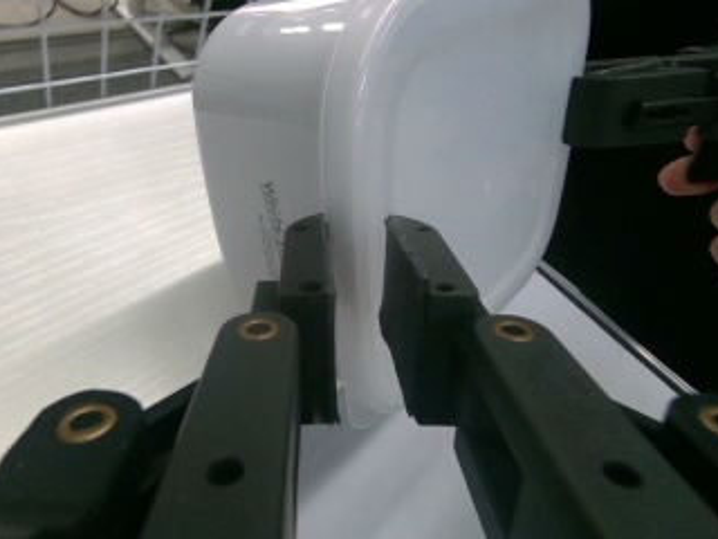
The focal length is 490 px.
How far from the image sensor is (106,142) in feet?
1.514

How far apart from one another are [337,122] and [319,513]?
31.0 cm

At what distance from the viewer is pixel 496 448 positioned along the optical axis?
0.226ft

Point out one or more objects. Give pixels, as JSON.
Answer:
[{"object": "white container", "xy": [411, 124]}]

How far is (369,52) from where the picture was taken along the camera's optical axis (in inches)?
4.23

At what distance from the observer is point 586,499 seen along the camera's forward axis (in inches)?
1.83

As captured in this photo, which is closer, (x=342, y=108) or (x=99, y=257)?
(x=342, y=108)

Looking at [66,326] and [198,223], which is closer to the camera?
[66,326]

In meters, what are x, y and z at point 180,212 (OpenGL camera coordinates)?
(-0.165, 0.053, -0.440)

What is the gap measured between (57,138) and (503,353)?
0.504 meters

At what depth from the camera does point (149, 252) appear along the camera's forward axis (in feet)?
1.314

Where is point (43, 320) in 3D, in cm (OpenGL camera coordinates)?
(-22.5, -3.6, -33.1)

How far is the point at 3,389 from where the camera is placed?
29.4 cm

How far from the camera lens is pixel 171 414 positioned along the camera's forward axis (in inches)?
2.46

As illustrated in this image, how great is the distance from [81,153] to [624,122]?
1.470 feet

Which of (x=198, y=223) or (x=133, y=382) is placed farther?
(x=198, y=223)

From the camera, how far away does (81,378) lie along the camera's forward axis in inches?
12.42

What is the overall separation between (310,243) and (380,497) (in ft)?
1.051
